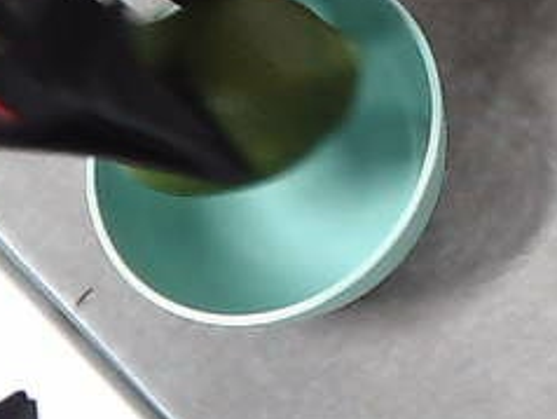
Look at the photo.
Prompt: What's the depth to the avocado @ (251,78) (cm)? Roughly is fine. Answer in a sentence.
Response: From the lens, the avocado @ (251,78) is about 27 centimetres away.

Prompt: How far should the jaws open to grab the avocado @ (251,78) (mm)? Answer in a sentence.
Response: The avocado @ (251,78) is approximately 49 millimetres in width.

